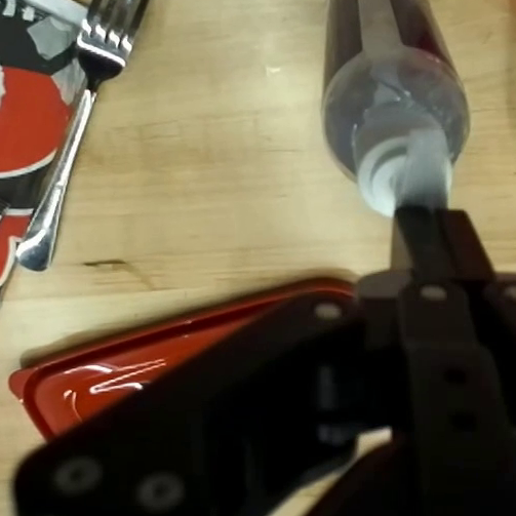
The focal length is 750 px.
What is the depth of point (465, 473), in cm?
7.9
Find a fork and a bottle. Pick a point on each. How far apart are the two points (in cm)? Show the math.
Fork: pixel (115, 14), depth ~ 36.5 cm
Bottle: pixel (393, 89), depth ~ 21.6 cm
Difference across the image ~ 12.9 cm
Depth difference = 36.5 - 21.6 = 14.9 cm
Distance = sqrt(difference across the image**2 + depth difference**2) = sqrt(12.9**2 + 14.9**2) = 19.7 cm
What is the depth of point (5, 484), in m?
0.547
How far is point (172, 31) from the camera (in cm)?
37.5
